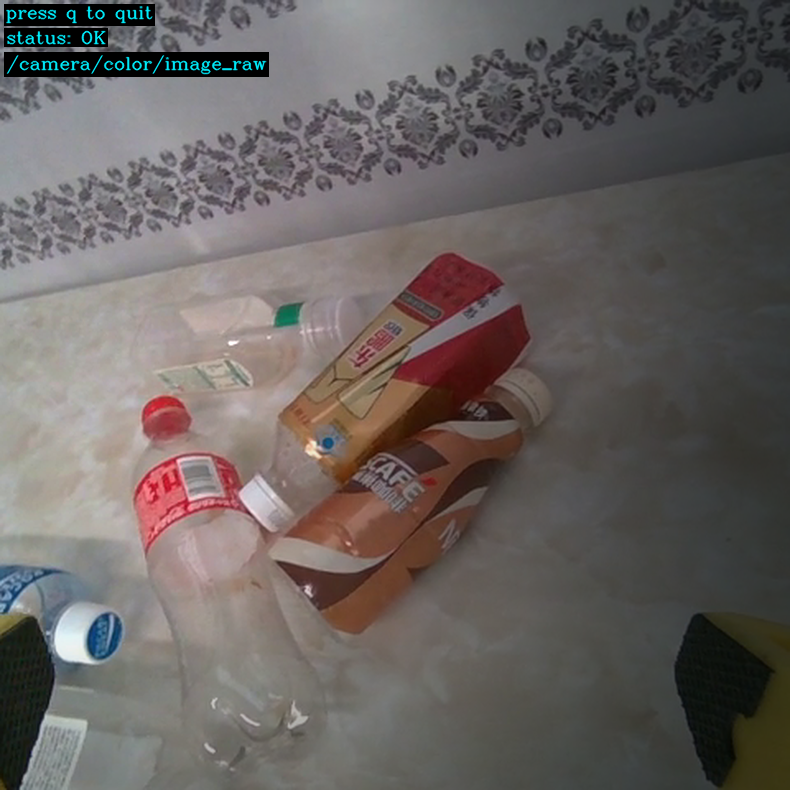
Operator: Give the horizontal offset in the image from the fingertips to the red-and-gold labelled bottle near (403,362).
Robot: 2.2 cm right
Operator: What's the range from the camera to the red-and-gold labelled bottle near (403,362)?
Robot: 33.6 cm
